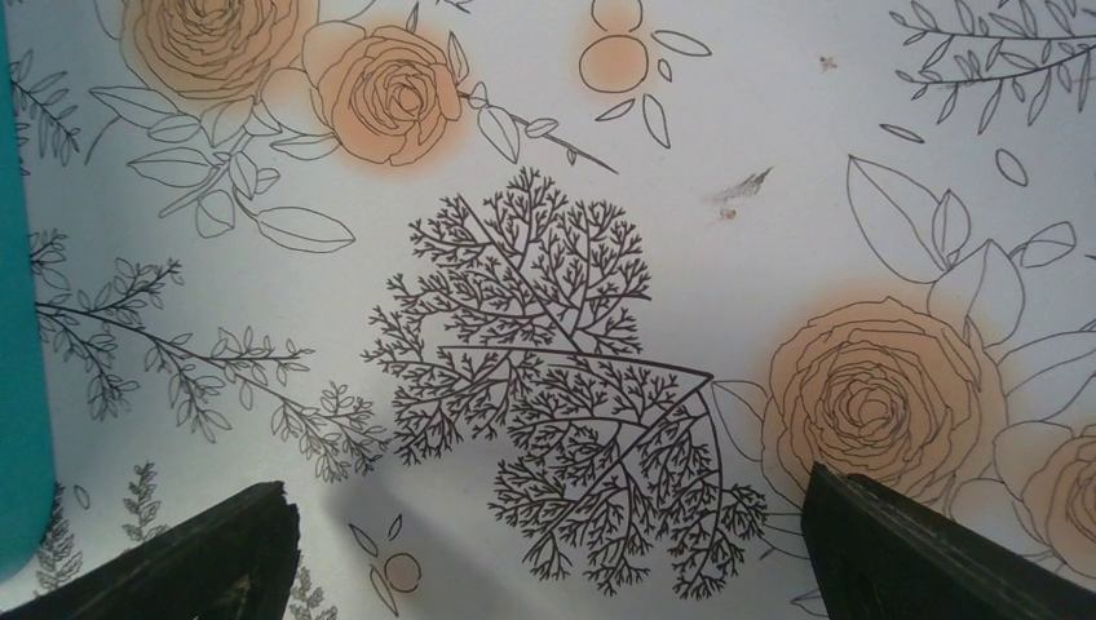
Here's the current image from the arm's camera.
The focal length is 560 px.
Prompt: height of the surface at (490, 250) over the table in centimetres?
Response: 0.0

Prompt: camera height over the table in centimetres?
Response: 10.2

